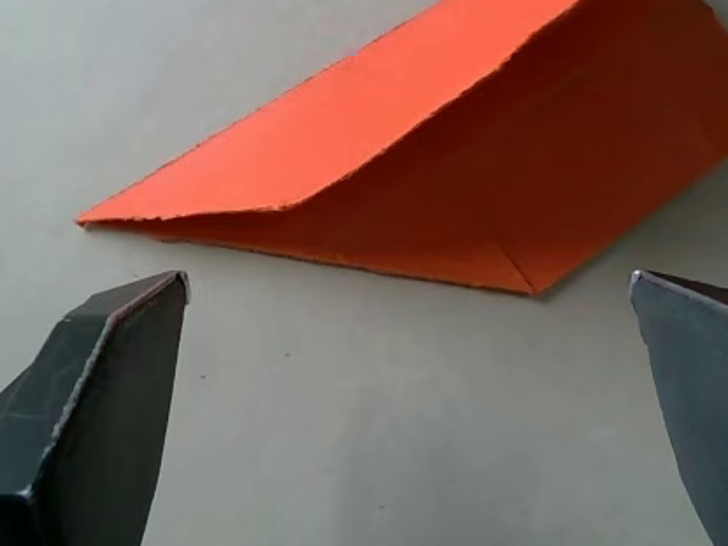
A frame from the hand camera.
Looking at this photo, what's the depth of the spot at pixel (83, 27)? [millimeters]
173
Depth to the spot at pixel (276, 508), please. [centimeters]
13
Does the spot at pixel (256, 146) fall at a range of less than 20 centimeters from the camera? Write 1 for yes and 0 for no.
1
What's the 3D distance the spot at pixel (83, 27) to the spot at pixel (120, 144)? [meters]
0.04
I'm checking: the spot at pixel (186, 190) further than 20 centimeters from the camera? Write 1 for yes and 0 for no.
0
